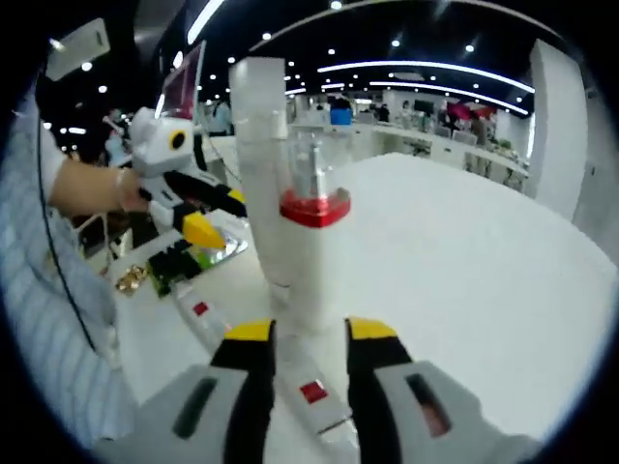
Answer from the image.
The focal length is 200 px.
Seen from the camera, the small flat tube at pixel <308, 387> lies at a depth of 4.4 inches.
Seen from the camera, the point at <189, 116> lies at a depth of 15.0 inches.
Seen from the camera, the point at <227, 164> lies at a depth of 68.3 inches.
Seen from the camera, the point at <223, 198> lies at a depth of 9.4 inches.
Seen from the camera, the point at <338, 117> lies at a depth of 100.2 inches.
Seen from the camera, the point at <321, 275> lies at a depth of 5.2 inches.
